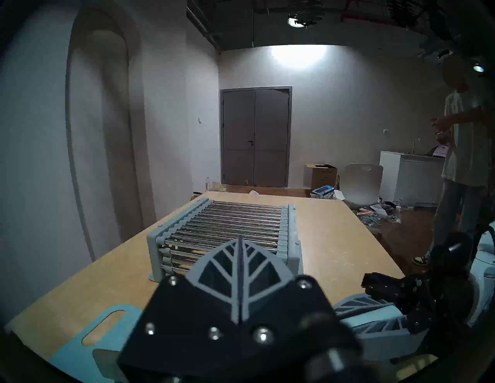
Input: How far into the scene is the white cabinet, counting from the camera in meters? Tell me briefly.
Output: 2.768 meters or so.
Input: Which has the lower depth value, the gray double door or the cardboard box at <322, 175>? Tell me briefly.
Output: The cardboard box is closest.
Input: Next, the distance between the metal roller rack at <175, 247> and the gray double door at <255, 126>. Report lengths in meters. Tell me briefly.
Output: Best guess: 4.017 meters.
